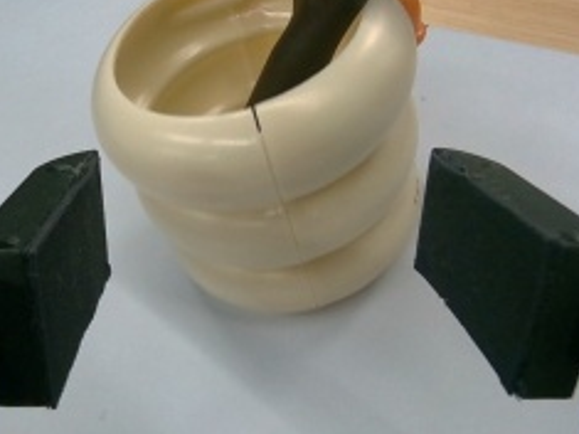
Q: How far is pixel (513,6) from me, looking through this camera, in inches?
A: 13 in or so.
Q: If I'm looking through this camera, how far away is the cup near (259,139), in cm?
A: Its depth is about 13 cm.
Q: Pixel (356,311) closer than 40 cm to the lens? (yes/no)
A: Yes.
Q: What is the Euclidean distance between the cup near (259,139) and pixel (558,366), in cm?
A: Best guess: 8 cm.
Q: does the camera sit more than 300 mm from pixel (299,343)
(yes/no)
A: No.
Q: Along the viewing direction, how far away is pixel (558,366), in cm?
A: Approximately 8 cm.
